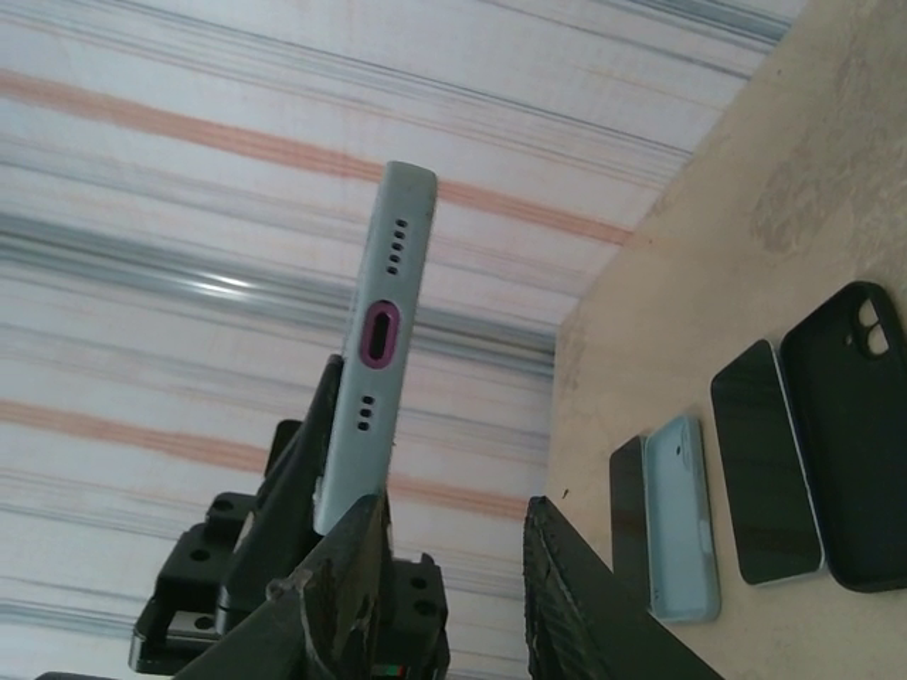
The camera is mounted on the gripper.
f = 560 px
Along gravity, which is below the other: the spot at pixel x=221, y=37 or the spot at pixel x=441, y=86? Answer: the spot at pixel x=441, y=86
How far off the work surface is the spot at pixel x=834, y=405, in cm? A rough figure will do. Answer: 0 cm
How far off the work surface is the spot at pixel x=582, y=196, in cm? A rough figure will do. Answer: 8 cm
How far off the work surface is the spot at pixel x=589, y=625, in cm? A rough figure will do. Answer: 22 cm
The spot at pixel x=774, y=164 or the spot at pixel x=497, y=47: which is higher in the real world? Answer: the spot at pixel x=497, y=47
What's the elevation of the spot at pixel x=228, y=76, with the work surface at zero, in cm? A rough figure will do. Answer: 46 cm
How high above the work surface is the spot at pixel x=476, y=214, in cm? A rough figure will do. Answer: 18 cm
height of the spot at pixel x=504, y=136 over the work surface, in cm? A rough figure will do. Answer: 18 cm
